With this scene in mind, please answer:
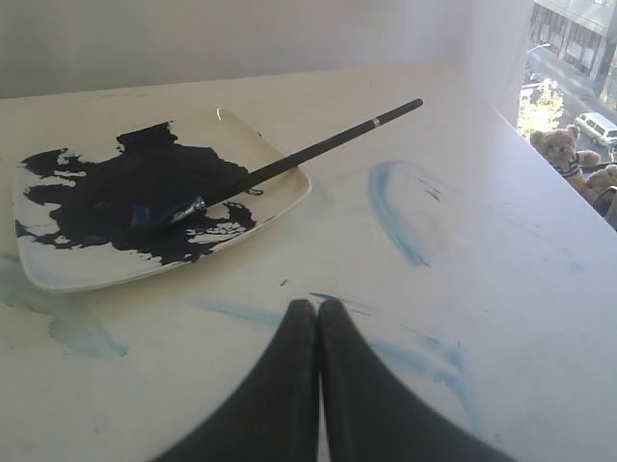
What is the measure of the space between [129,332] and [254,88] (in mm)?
433

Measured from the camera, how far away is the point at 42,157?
1.594 ft

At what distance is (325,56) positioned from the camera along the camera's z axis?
76.4cm

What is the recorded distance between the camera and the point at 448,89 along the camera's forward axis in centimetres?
62.7

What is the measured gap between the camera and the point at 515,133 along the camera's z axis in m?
0.515

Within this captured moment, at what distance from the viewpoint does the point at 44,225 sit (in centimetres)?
40.9

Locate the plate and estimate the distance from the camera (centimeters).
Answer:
(281,197), 42.5 centimeters

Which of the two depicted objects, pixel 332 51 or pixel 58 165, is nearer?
pixel 58 165

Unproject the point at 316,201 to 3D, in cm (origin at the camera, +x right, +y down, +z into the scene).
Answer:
(0.8, -0.8, 42.9)

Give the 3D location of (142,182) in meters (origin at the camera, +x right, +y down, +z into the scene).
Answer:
(-0.161, -0.027, 0.464)

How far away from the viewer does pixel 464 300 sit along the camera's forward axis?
32.5 centimetres

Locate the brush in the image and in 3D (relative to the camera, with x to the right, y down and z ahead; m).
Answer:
(300, 159), at (-0.007, -0.047, 0.439)

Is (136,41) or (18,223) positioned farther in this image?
(136,41)

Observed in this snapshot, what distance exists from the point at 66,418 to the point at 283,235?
7.63 inches

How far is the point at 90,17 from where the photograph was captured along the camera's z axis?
0.701 metres

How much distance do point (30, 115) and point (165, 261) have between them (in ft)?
1.295

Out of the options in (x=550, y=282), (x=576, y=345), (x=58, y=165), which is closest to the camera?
(x=576, y=345)

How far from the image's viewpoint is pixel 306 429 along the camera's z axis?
0.071 metres
